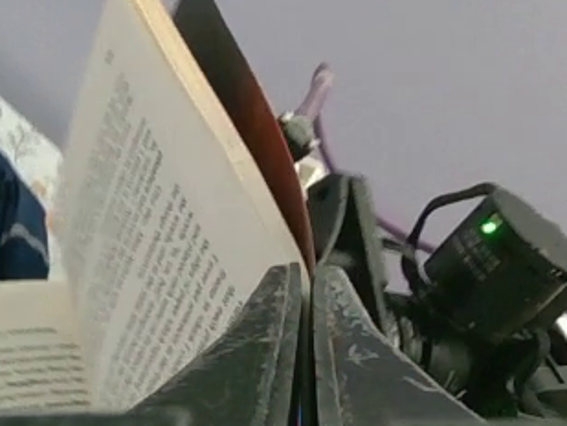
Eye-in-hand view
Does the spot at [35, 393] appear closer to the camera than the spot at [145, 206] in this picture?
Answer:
Nope
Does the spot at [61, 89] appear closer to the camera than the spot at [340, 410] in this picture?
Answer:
Nope
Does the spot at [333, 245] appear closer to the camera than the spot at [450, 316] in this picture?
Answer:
Yep
